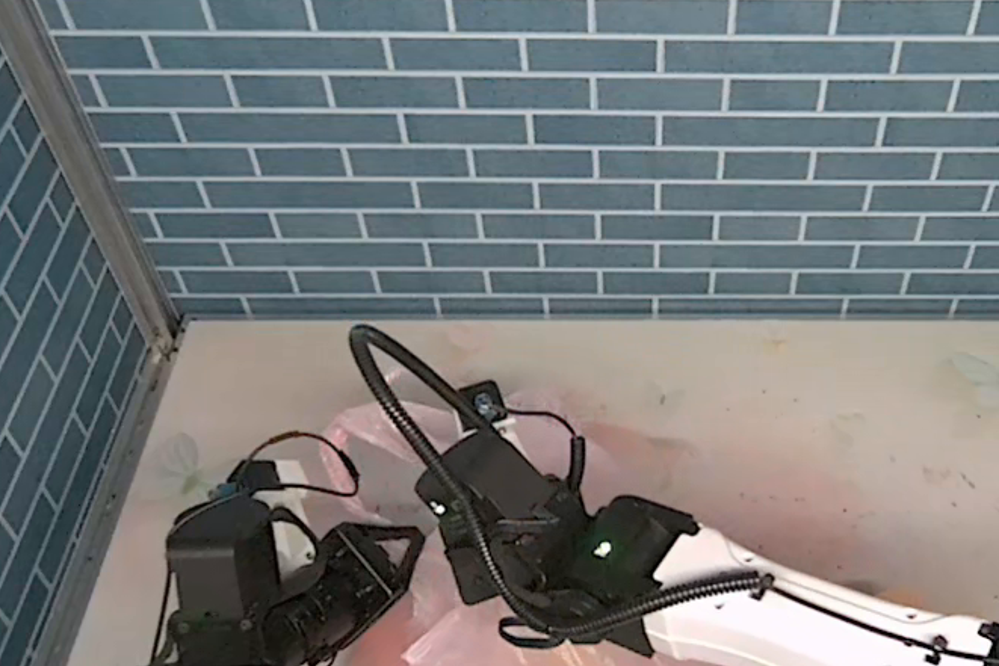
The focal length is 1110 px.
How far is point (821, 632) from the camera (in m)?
0.572
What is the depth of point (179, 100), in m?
1.053
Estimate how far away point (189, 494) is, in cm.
108.6
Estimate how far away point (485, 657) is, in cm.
83.8
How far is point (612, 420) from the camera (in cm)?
115.1
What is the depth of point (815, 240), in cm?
119.0
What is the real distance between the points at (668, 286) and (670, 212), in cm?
11.3
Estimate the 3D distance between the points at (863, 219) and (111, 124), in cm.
75.4
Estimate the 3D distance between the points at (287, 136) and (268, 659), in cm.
59.9
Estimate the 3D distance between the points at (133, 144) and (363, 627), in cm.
60.4
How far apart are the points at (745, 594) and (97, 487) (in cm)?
84.1
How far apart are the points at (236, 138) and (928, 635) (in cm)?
85.0
